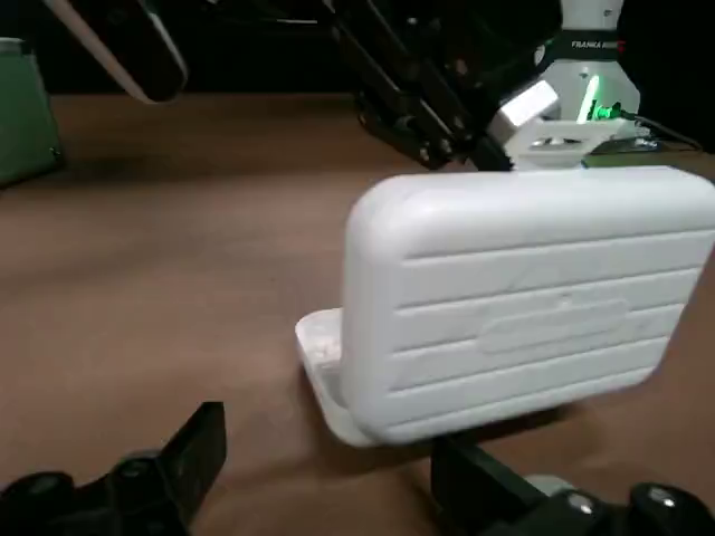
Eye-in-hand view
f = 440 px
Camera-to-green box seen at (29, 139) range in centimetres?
41.1
